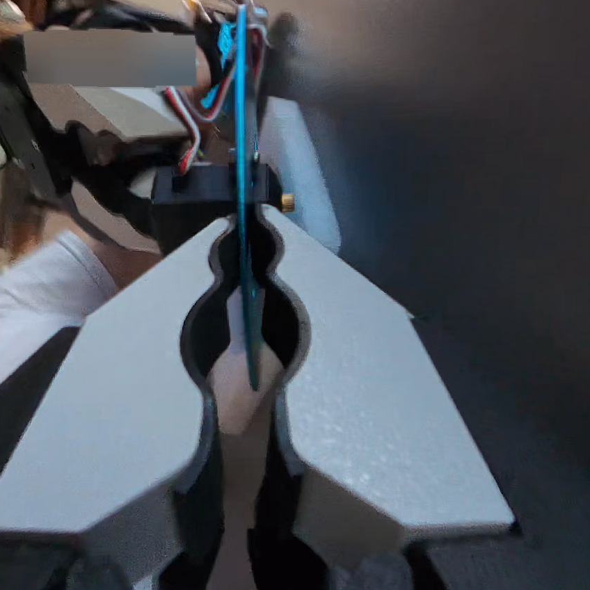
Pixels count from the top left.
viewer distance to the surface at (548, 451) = 0.078m.
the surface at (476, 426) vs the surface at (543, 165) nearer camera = The surface at (476, 426).
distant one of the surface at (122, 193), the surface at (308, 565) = The surface at (122, 193).
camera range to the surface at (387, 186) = 0.169m.
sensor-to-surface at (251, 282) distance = 0.135m.
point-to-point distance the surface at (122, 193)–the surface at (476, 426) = 0.208m.
